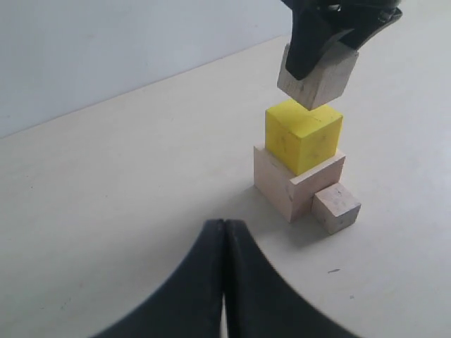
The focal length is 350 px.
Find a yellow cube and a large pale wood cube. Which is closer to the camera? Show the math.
Yellow cube: pixel (303, 136), depth ≈ 35.2 cm
Large pale wood cube: pixel (289, 191), depth ≈ 40.6 cm
Comparison: 35.2 < 40.6
Closer: yellow cube
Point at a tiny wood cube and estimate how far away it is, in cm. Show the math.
Pixel: (335, 208)
Edge pixels: (320, 191), (350, 225)
Size in the image = √((350 − 320)² + (225 − 191)²) = 45 px
True size ≈ 5.6 cm
Distance from the camera = focal length × true size ÷ size in the image = 350 × 5.6 ÷ 45 = 43.6 cm
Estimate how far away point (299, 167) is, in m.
0.39
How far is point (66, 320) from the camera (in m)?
0.38
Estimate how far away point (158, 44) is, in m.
0.64
